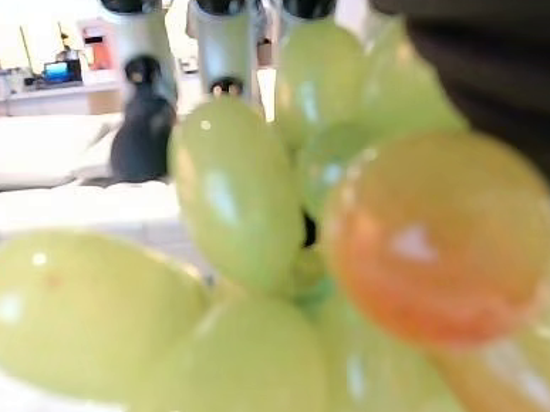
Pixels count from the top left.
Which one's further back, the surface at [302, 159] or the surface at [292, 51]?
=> surface at [292, 51]
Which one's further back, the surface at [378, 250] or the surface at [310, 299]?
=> surface at [310, 299]
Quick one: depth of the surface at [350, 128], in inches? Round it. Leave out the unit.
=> 3
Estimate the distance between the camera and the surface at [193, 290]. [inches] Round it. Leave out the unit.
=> 3
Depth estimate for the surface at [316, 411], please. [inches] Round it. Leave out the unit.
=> 3
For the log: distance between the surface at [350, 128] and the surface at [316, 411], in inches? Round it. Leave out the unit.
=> 2
